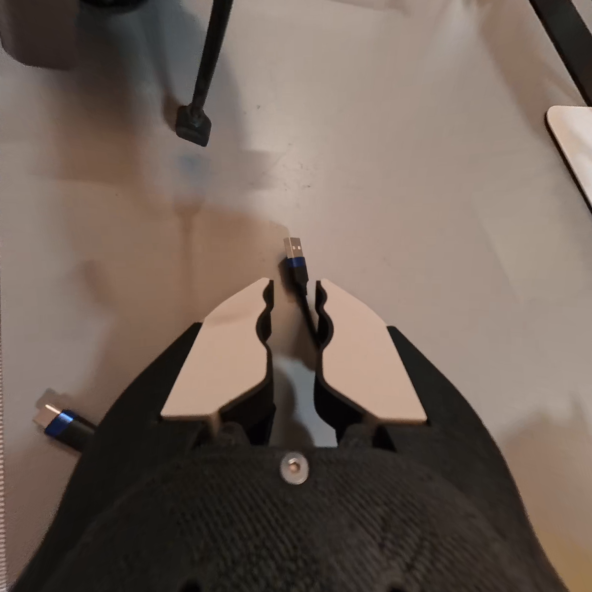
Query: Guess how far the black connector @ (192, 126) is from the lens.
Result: 13.1 centimeters
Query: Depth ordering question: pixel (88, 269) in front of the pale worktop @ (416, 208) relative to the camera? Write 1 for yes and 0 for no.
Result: 1
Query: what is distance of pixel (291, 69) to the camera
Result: 20.4 centimeters
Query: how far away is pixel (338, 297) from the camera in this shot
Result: 11.2 centimeters
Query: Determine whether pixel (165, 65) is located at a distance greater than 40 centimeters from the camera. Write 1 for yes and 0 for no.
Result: 0
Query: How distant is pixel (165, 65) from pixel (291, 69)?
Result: 9.6 centimeters
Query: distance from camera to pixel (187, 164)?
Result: 16.1 centimeters
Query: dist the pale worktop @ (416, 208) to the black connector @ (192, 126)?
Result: 16.9 centimeters
